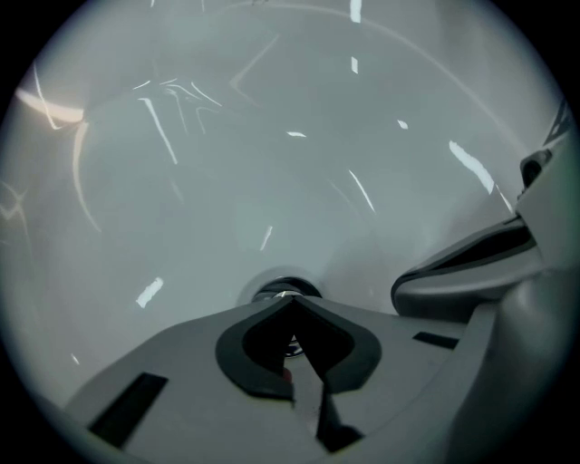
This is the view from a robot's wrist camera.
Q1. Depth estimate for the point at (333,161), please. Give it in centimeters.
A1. Approximately 13.8 cm.

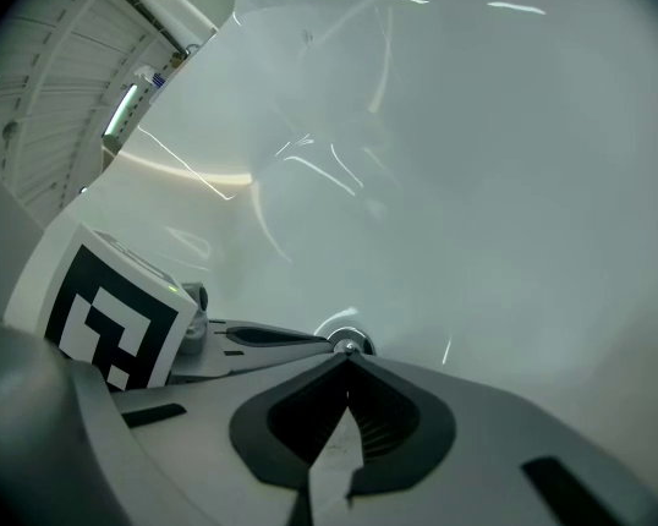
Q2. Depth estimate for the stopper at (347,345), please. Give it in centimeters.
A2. Approximately 19.1 cm.

